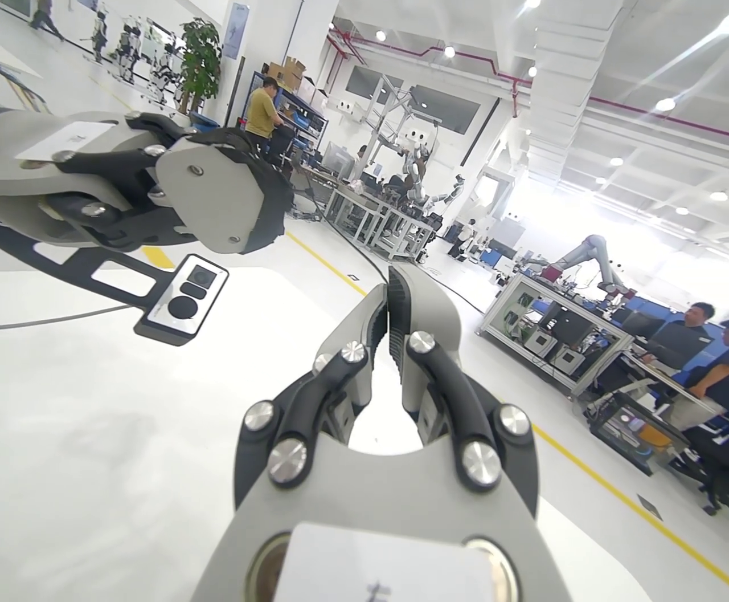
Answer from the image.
Quick one: depth of the surface at (x=319, y=120)?
Answer: roughly 4.79 metres
Please tell me whether the surface at (x=385, y=257) or the surface at (x=132, y=555) is farther from the camera.
Answer: the surface at (x=385, y=257)
What distance separates the surface at (x=235, y=106) from the camera?
Answer: roughly 4.40 metres
I'd like the distance from the camera to the surface at (x=386, y=438).
Answer: roughly 0.42 metres
So how far away from us is the surface at (x=647, y=328) in this picture?
Answer: roughly 2.68 metres
How far off is the surface at (x=288, y=60) from whoever took this picture?
Answer: roughly 4.29 metres
